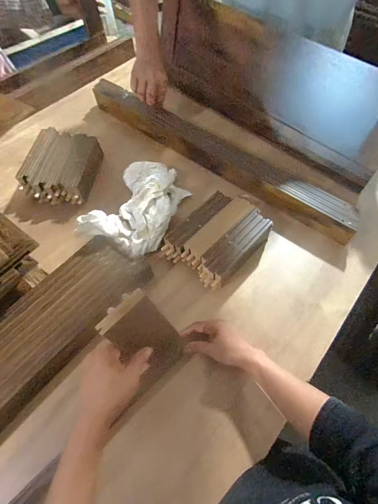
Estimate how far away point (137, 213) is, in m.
0.580
